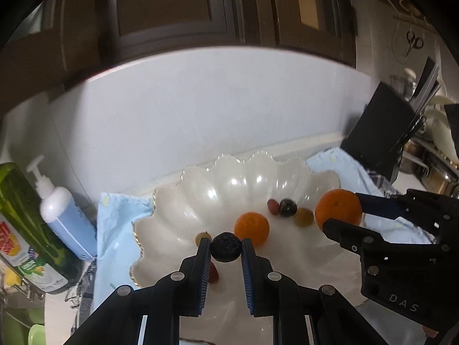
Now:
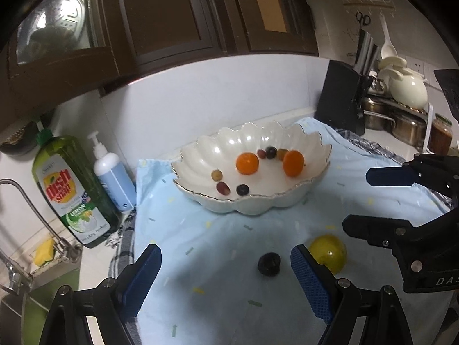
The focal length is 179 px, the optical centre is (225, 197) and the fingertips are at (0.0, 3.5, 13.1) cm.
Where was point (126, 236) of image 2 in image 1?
[84, 307]
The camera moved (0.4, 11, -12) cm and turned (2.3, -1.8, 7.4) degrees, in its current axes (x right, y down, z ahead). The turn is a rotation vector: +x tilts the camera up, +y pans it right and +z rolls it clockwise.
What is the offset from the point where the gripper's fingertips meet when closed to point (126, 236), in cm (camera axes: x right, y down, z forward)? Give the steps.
In image 1: (84, 307)
Lens distortion: too large to triangulate
Depth by eye ≈ 27.1 cm
Right of the camera ≈ -17.2 cm
Down from the camera ≈ 6.8 cm
From the fingertips = (right, down, depth) - fingertips = (-17.2, 6.8, 27.1) - (0.0, 3.5, 13.1) = (-17.2, 3.3, 14.0) cm
Would the fingertips close on that exact spot? no
